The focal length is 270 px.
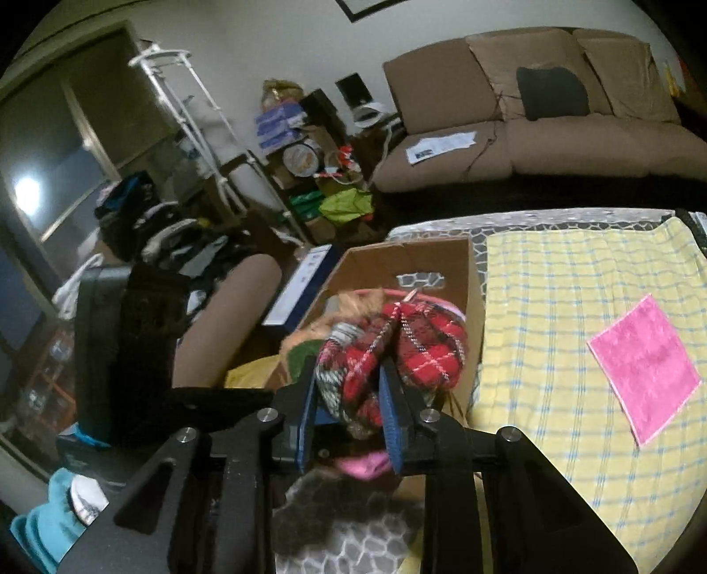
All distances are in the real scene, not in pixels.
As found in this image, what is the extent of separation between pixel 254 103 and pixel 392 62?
993mm

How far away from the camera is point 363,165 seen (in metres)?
1.149

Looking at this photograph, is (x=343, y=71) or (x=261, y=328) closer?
(x=261, y=328)

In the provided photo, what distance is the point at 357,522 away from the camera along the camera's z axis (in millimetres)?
246

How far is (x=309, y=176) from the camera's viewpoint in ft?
5.274

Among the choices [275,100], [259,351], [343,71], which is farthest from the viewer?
[275,100]

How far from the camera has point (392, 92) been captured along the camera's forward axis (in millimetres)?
1277

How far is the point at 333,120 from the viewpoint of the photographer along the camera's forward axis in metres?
1.528

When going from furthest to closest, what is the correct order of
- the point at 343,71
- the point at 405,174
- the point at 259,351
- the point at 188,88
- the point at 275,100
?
the point at 275,100, the point at 343,71, the point at 188,88, the point at 405,174, the point at 259,351

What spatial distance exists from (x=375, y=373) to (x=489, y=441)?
0.055 meters

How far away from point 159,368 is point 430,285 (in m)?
0.356

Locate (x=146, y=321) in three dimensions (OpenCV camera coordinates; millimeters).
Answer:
(-84, 12, 91)

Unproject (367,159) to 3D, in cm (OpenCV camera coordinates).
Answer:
(9.2, -60.3, 111.6)

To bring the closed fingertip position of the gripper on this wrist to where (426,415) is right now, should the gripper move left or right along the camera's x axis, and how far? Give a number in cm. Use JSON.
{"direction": "right", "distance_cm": 2.4}

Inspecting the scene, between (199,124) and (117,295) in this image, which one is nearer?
(117,295)

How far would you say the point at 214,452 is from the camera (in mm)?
62

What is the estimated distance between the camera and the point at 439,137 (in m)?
1.064

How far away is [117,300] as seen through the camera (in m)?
0.073

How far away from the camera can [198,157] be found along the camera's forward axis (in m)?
1.036

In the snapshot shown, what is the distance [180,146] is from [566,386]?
157.7cm

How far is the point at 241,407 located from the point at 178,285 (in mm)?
78

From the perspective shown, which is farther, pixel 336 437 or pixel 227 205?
pixel 227 205

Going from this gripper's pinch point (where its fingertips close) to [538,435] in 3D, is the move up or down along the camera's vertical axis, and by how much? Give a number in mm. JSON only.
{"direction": "down", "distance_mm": 124}

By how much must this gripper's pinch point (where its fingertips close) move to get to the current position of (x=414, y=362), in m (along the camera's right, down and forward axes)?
(0.029, -0.006, -0.011)

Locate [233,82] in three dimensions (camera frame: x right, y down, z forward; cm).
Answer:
(-79.6, -148.6, 136.1)

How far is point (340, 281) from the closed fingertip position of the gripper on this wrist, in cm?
25.9

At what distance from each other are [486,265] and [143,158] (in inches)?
68.11
